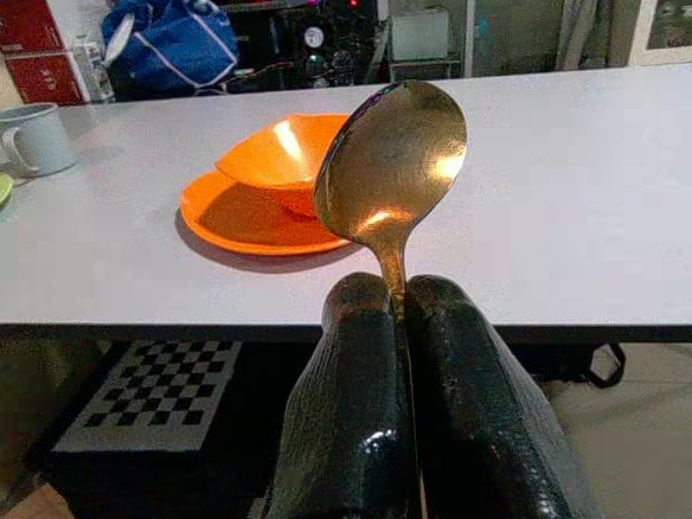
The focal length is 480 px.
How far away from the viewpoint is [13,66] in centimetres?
100.5

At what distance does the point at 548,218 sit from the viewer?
0.391 m

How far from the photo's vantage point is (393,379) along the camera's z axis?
0.063 m

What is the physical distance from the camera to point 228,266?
0.377m

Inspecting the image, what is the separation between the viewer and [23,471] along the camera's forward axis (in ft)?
3.354

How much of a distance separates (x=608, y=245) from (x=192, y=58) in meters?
0.925

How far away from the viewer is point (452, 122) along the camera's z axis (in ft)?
0.397

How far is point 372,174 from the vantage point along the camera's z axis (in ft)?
0.390

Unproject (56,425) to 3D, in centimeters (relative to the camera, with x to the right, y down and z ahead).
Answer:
(-51.1, 29.4, 86.8)

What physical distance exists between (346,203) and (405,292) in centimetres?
3.0

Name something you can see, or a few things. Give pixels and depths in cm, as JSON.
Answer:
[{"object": "gold spoon", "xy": [390, 164], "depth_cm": 11.9}]

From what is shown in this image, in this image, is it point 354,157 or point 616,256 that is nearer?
point 354,157

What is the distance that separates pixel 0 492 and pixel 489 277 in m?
1.104

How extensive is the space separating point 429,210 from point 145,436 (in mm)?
838

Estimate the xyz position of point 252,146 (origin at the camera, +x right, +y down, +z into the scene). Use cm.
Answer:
(-8.8, -10.7, 46.2)

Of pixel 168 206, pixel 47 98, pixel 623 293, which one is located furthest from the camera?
pixel 47 98

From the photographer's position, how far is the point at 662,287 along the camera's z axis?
0.982 feet

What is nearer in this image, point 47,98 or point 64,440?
point 64,440
